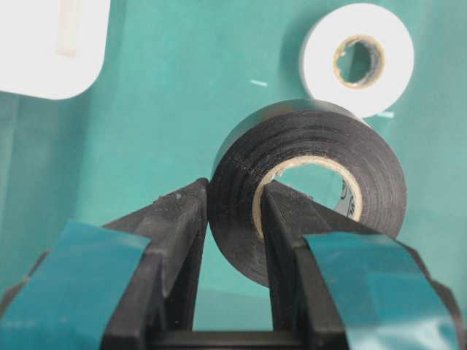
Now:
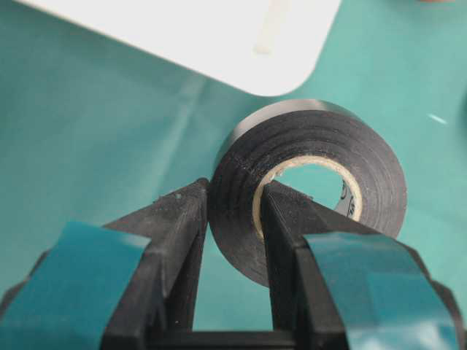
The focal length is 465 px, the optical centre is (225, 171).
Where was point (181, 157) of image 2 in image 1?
[17, 177]
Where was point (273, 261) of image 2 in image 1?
on the gripper
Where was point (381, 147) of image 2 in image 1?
moved
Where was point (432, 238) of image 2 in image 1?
hidden
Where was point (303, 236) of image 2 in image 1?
on the gripper
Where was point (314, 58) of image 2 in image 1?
[102, 51]
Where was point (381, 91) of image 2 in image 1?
[195, 68]
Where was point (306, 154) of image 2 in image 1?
moved
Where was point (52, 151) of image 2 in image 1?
out of view
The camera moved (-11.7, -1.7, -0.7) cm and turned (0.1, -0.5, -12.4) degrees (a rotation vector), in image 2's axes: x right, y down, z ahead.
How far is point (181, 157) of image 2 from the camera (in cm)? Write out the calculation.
Match in image 1: (17, 177)
Lens distortion: small
With the camera's turn undone = (17, 177) rotated by (-0.1, 0.5, 12.4) degrees = (25, 134)
Disparity in x = 25 - 181 = -156 px
Pixels from centre = 25 - 225 = -200 px
Depth = (focal length * move right - pixels from centre * move ahead) / disparity = (465 * (-11.7) - (-200) * (-0.7)) / (-156) = (-5440.5 - 140) / (-156) = -5580.5 / (-156) = 35.8 cm
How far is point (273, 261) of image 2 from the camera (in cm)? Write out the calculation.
Match in image 1: it moves with the camera, so can't triangulate
Estimated depth: about 13.1 cm
